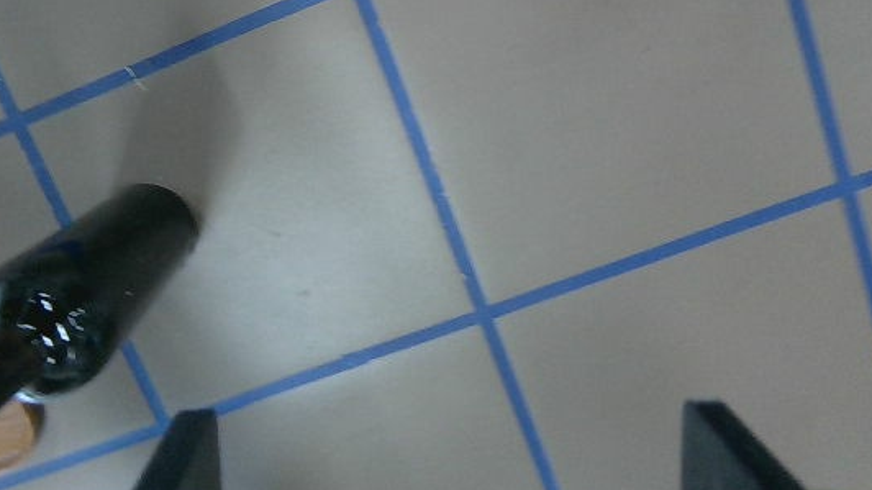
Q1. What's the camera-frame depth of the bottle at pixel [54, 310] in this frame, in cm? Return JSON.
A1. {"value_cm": 34.2}

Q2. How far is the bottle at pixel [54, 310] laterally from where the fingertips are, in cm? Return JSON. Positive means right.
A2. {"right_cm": -16.4}

